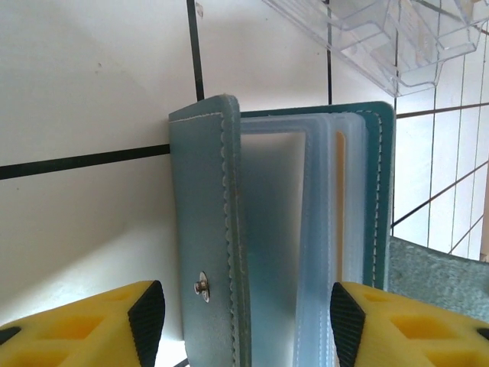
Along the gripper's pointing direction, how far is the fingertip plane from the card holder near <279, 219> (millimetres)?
14 mm.
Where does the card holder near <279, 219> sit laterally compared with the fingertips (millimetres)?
10 mm to the right.
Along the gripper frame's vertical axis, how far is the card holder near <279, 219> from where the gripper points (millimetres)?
19 mm up.
